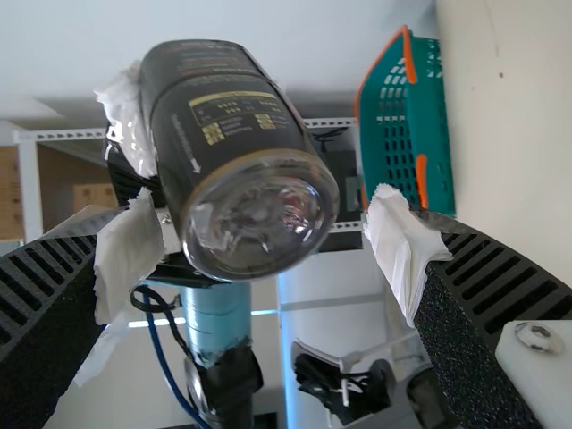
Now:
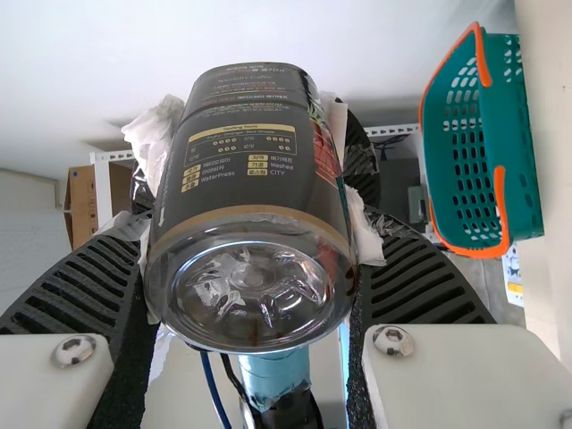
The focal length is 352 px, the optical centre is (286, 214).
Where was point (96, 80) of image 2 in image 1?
[22, 51]
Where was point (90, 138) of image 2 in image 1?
[13, 116]
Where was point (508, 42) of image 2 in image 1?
[432, 46]
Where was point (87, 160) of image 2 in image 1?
[9, 139]
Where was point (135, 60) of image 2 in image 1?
[69, 33]
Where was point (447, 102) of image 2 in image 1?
[380, 97]
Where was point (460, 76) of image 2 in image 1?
[392, 74]
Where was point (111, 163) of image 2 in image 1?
[38, 143]
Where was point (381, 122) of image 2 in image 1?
[321, 115]
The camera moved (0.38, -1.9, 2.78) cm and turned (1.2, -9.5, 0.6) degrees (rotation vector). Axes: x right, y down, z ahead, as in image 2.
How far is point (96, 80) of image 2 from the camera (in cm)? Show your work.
Match in image 1: (22, 51)
Lens distortion: small
With the camera's turn undone = (22, 51) rotated by (-1.2, 9.5, -0.6) degrees = (104, 78)
Parallax in x = 104 − 96 = 8 px, too small to triangulate
Depth ≈ 90.8 cm
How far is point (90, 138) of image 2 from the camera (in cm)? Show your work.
Match in image 1: (13, 116)
Lens distortion: small
With the camera's turn undone = (13, 116) rotated by (-1.2, 9.5, -0.6) degrees = (97, 136)
Parallax in x = 97 − 90 = 7 px, too small to triangulate
Depth ≈ 137.6 cm
